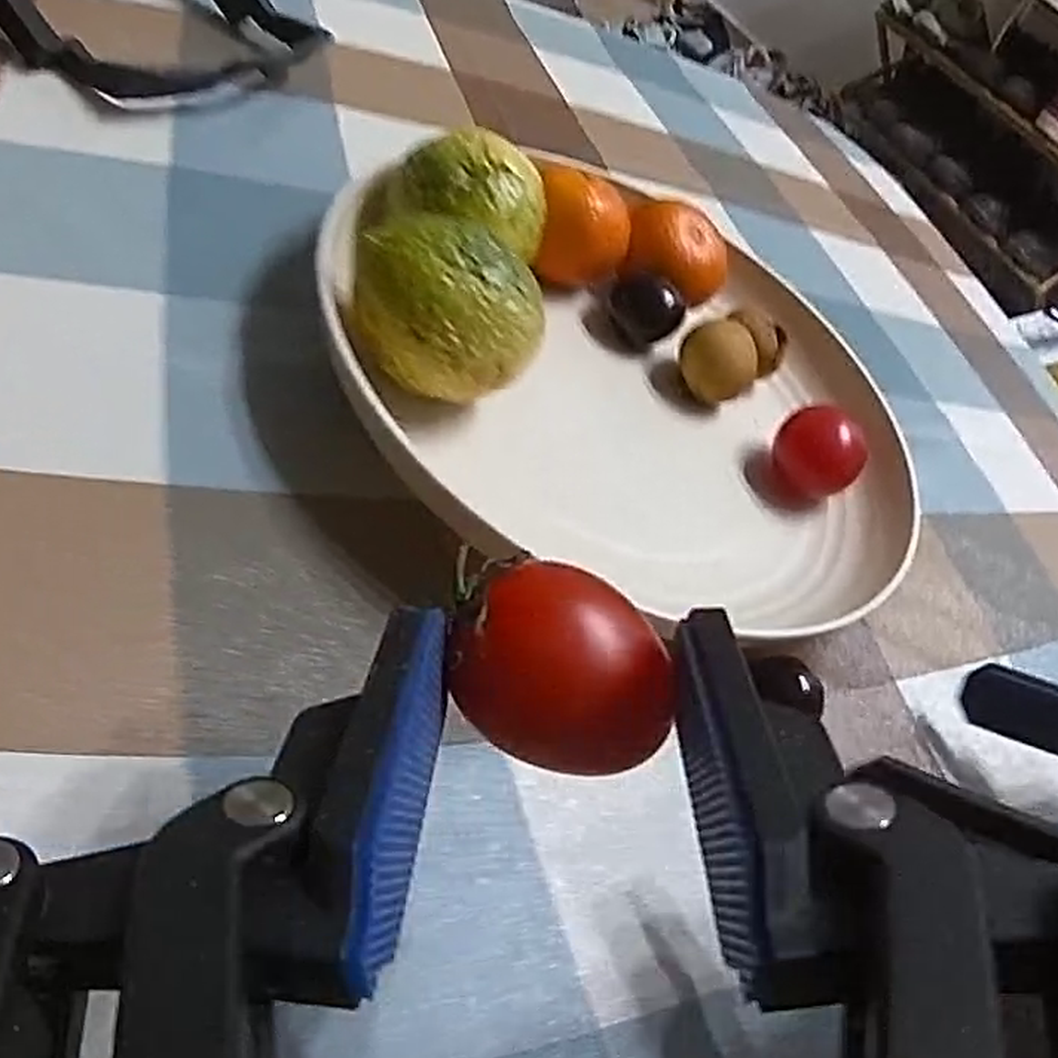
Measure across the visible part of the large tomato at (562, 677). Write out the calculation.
True size: about 3.0 cm
Opposite edges: (553, 771), (574, 565)
Apparent size = sqrt((574 - 553)^2 + (771 - 565)^2) = 207 px
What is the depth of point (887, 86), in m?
2.229
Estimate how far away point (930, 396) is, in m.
0.472
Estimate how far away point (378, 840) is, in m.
0.075
